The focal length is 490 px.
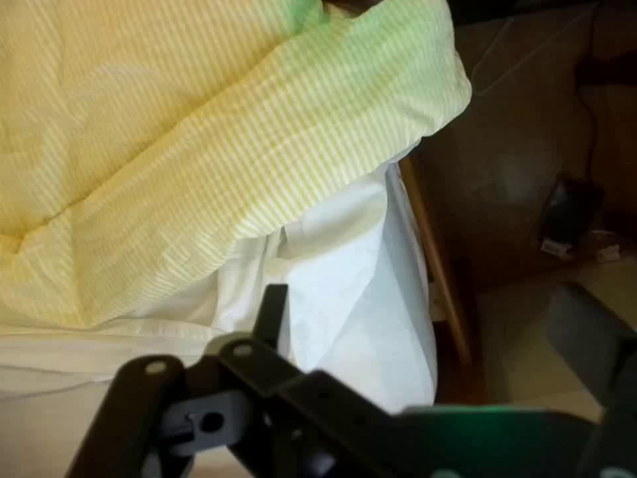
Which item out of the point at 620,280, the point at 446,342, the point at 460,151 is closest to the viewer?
the point at 446,342

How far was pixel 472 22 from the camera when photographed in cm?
102.4

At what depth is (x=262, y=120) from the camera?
429 millimetres

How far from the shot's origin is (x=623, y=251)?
3.838 feet

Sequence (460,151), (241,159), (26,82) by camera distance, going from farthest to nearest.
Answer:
(460,151) > (26,82) > (241,159)

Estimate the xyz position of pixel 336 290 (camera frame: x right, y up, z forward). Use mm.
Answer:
(18, -54, 506)

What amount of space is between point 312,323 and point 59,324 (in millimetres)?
282

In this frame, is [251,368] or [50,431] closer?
[251,368]

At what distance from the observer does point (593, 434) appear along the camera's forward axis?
7.7cm

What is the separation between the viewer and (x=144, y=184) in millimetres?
476

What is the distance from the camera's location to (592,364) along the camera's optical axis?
0.13m

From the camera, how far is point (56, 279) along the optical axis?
54.5 cm

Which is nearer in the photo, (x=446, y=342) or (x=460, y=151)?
(x=446, y=342)

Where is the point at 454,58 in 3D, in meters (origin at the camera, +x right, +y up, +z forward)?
(0.146, 0.195, 0.521)

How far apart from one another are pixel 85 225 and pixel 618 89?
112.6 cm

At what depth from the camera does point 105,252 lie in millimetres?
522

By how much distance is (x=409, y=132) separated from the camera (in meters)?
0.50

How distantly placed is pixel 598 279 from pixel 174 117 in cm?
104.0

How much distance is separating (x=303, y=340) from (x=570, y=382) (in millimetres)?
578

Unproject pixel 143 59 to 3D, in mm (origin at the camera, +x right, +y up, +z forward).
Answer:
(-165, 170, 467)

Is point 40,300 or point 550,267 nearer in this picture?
point 40,300

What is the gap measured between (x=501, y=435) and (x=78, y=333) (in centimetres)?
56.1

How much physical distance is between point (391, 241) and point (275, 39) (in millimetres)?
262
